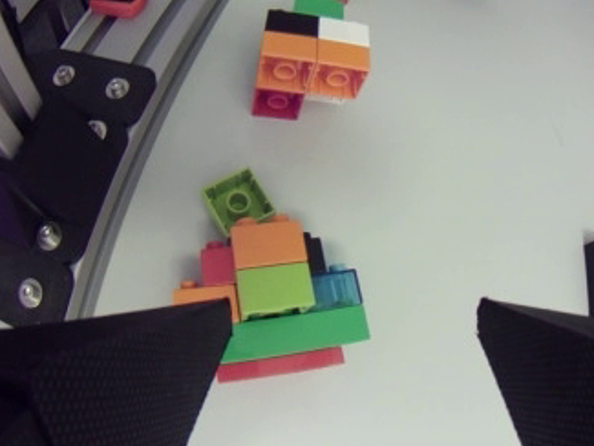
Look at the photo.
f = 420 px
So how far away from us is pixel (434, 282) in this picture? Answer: about 254 millimetres
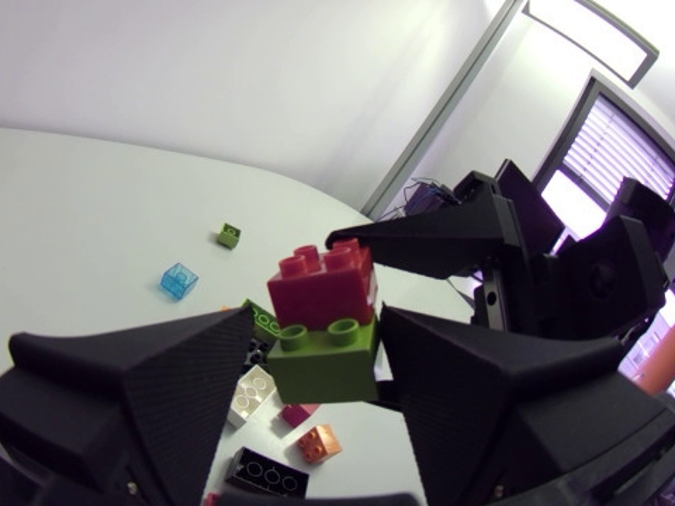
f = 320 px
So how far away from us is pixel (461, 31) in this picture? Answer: about 1098 millimetres
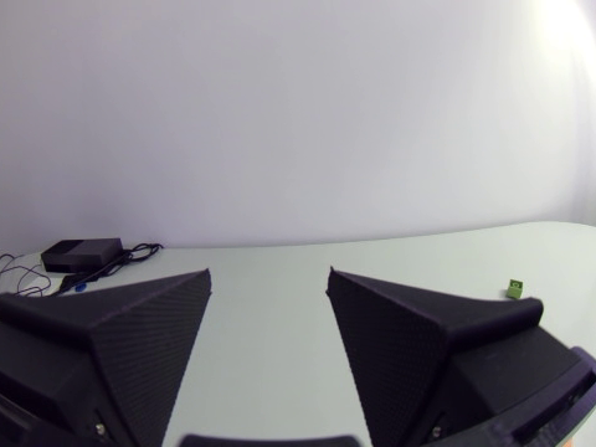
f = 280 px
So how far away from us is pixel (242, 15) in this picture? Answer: about 521 millimetres
